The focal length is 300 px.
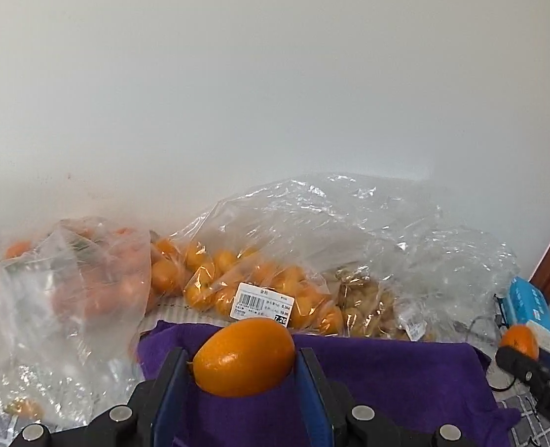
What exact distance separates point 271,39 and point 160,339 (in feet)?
1.000

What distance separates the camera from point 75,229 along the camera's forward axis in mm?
245

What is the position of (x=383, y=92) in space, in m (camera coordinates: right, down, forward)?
(0.126, -0.154, 0.311)

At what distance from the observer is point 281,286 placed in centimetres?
29.9

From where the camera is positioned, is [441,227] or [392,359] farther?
[441,227]

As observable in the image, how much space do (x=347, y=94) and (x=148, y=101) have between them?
0.696 ft

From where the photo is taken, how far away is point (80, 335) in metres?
0.189

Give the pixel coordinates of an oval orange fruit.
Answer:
[244, 358]

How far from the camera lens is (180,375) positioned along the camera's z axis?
90 mm

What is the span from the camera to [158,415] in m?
0.065

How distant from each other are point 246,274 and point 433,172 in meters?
0.276

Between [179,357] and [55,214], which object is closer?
[179,357]

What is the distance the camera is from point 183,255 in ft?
0.986

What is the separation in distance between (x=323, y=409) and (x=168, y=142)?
307 mm

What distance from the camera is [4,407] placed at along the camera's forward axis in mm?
130

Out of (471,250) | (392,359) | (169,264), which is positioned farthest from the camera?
(471,250)

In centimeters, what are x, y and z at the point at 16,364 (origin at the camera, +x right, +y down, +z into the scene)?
(-20.4, 10.2, 15.4)

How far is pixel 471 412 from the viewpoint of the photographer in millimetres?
227
